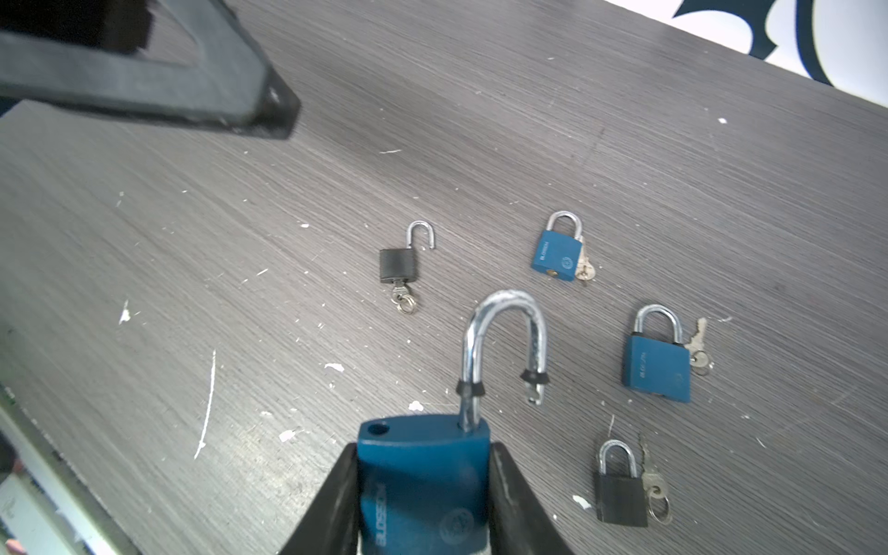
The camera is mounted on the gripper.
Looking at the black padlock at [621, 503], how wide is it?
a: 0.9 in
b: 1.3 in
c: 3.3 in
d: 2.1 in
-> b: 1.3 in
Which one is more distant from the lens: the black padlock at [621, 503] or the large blue padlock at [423, 457]?
a: the large blue padlock
b: the black padlock
-> b: the black padlock
Report the point-to-point distance between the small blue padlock at [655, 361] and the large blue padlock at [423, 457].
a: 18.2 in
b: 5.1 in
c: 34.5 in
d: 9.6 in
-> d: 9.6 in
